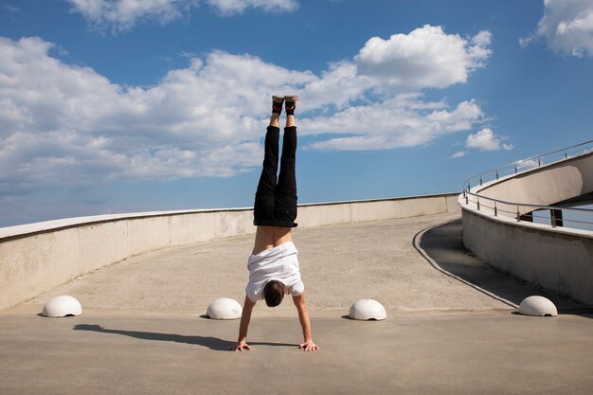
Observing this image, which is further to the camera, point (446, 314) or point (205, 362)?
point (446, 314)

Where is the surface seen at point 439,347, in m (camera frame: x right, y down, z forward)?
(1.68, 1.76, 5.45)

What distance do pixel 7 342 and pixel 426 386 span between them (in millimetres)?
4973

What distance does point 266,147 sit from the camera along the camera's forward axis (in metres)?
5.47

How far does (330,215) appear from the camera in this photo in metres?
26.3

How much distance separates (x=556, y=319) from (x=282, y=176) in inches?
198

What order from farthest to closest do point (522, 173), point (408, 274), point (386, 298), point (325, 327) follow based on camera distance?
point (522, 173)
point (408, 274)
point (386, 298)
point (325, 327)

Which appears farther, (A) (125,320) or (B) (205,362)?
(A) (125,320)

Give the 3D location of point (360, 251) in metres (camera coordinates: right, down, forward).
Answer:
(2.05, 1.73, 14.83)

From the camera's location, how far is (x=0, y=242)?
8.07 metres

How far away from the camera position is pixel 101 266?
12.5m

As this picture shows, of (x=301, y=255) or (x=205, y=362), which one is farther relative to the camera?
(x=301, y=255)

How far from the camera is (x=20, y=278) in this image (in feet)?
28.5

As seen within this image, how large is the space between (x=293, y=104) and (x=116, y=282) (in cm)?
719

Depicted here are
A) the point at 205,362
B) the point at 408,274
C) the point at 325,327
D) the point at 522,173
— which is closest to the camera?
the point at 205,362

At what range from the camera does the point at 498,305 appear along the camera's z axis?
8.65 metres

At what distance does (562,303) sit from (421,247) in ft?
22.7

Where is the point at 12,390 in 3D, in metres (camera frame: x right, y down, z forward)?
(-2.40, 1.63, 3.91)

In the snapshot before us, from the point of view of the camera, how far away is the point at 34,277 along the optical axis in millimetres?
9188

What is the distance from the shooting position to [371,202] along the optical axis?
28.3 meters

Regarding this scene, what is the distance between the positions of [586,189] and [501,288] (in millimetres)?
21159

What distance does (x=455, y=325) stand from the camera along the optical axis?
6789 mm

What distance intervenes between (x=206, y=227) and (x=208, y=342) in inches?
552
